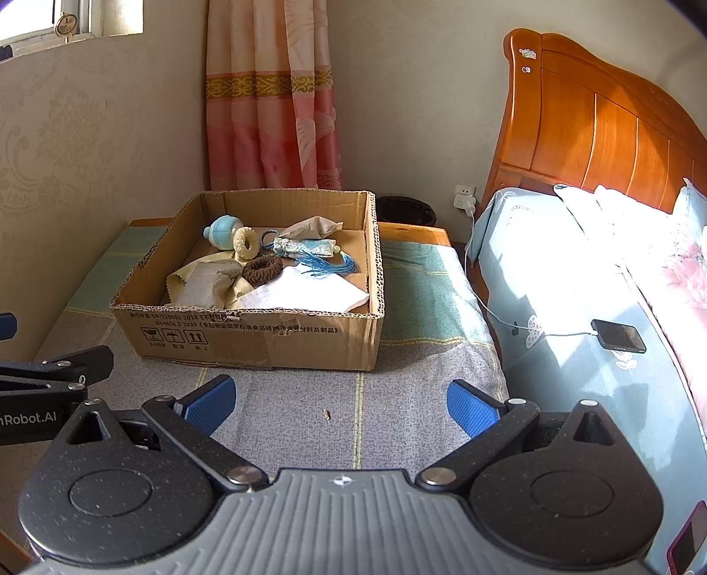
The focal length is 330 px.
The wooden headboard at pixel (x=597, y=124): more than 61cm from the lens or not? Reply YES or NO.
YES.
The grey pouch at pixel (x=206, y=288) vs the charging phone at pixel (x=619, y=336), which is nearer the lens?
grey pouch
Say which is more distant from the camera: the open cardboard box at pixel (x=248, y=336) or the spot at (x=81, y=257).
spot at (x=81, y=257)
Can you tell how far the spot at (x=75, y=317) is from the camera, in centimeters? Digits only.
33.7
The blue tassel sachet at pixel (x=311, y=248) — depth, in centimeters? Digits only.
39.5
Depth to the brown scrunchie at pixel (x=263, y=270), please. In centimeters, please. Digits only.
35.5
